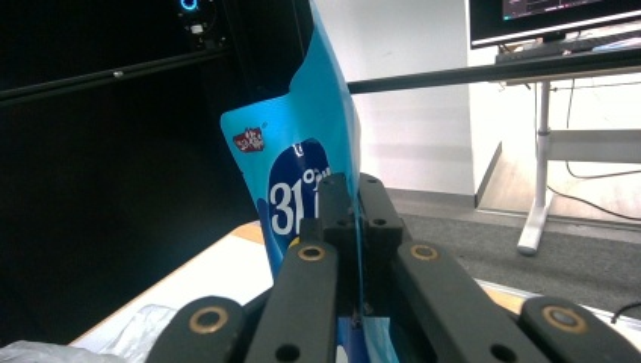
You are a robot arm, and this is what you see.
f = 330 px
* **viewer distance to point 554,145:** 1409 millimeters
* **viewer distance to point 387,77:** 1107 millimeters
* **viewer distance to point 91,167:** 1153 millimeters
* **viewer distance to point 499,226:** 1511 millimeters
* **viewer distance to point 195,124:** 1431 millimeters
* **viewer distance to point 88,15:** 1103 millimeters
